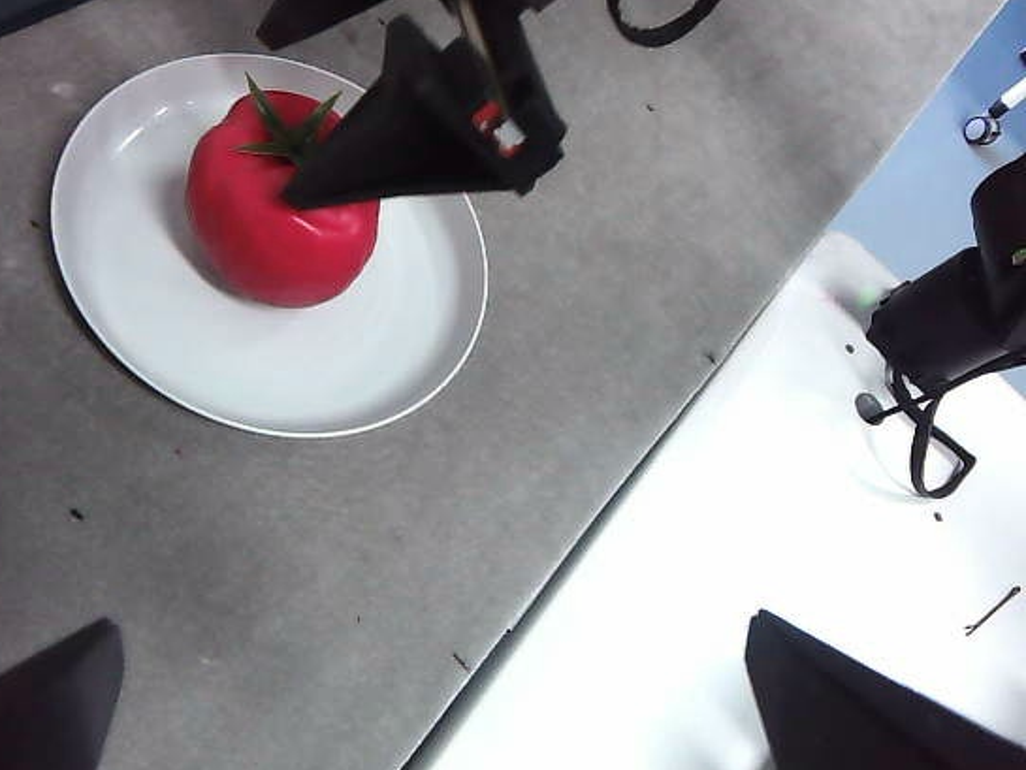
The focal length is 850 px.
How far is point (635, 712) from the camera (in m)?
0.368
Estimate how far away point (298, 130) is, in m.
0.316
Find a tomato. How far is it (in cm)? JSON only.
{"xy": [275, 253], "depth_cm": 32.9}
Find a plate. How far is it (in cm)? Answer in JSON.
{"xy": [341, 366], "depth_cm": 37.3}
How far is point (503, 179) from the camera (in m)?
0.297
